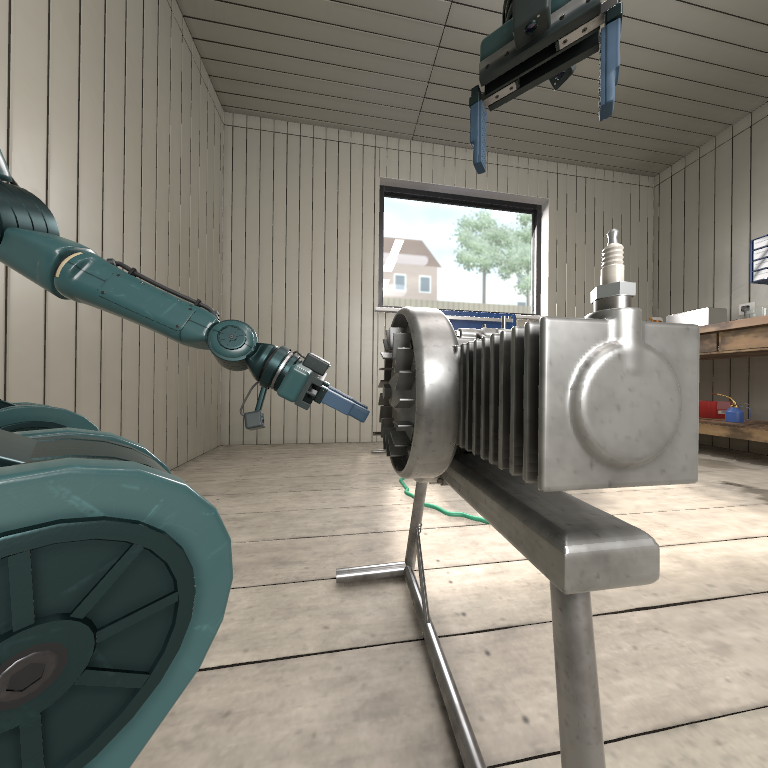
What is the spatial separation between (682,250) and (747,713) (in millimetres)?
3349

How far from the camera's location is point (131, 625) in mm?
87

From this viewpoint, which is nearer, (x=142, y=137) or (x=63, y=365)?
(x=63, y=365)

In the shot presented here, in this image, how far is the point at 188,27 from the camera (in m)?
1.560

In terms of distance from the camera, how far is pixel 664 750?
0.353 meters

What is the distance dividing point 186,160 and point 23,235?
5.977ft

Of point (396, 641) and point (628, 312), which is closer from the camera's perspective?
point (628, 312)

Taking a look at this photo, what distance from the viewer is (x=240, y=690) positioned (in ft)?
1.368

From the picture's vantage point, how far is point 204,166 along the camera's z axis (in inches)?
69.53

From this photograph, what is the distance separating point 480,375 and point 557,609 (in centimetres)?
19.3

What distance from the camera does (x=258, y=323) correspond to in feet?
6.819

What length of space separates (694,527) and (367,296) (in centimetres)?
211.4

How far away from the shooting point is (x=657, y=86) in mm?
1839

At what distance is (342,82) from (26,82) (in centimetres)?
174.7

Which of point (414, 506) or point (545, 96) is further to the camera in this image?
point (545, 96)

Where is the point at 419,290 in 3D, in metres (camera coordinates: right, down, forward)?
(0.533, -1.403, 4.089)

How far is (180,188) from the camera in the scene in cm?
151.1

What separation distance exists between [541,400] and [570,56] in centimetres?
39.7

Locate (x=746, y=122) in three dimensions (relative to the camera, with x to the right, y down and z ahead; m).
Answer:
(2.699, -1.947, 2.029)

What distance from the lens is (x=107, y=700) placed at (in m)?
0.083

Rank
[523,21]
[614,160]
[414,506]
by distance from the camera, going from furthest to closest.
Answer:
[614,160] > [414,506] > [523,21]

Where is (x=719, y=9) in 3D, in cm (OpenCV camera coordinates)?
(179.9, -200.8, 146.1)

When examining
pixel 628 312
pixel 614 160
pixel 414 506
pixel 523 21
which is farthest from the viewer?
pixel 614 160
